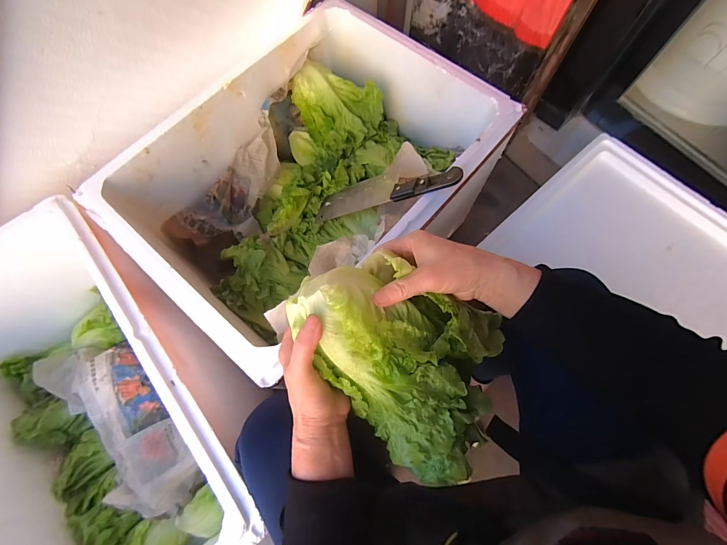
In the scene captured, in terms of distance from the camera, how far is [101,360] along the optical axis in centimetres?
68.3

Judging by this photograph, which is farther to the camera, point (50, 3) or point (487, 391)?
point (487, 391)

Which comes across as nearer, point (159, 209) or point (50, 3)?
point (50, 3)

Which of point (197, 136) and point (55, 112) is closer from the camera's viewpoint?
point (55, 112)

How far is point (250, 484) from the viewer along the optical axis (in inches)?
15.44

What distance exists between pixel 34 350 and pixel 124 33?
2.230 ft

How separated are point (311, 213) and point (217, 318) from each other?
292 mm

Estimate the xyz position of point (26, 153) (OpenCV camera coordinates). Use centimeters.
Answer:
(-51.5, -18.2, 52.8)

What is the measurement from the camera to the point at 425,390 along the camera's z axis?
1.057ft

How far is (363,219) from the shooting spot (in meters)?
0.631

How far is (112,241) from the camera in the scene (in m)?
0.525

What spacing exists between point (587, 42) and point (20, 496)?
1446 mm

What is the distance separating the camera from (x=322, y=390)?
323 mm

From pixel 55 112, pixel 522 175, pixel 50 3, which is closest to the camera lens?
pixel 50 3

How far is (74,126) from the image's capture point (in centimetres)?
55.0

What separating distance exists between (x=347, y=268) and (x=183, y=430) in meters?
0.299

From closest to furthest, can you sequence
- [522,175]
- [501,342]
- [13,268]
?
[501,342]
[13,268]
[522,175]

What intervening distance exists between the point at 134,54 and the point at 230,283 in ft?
1.273

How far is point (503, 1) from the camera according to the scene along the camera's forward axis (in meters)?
0.694

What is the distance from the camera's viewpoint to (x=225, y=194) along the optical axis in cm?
70.6

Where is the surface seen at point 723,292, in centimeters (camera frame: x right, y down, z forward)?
(71.8, 4.1, 69.0)

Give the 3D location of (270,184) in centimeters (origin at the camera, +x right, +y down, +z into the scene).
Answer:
(-20.0, -19.0, 74.8)

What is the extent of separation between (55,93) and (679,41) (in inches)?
52.49
